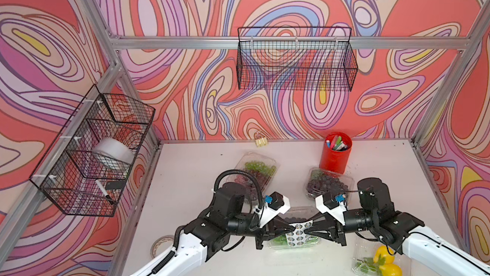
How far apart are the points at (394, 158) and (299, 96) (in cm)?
50.7
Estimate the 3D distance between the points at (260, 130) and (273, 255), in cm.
55.8
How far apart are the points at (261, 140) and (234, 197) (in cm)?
62.6
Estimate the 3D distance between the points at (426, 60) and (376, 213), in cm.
68.2
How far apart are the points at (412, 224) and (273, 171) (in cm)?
60.3
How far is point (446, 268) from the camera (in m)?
0.500
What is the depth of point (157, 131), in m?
1.215
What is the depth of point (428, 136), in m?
1.195
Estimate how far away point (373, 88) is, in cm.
106.5
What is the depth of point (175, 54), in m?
0.960
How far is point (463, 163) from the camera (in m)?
0.967
